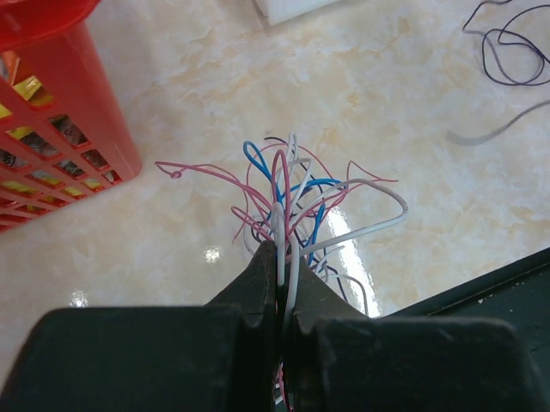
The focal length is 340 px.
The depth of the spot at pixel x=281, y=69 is 33 centimeters.
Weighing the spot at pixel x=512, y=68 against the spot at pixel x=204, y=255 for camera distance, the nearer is the spot at pixel x=204, y=255.
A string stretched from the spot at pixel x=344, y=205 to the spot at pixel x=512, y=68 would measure 27 centimeters.
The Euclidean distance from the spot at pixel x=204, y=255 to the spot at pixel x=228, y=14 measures 24 centimeters.
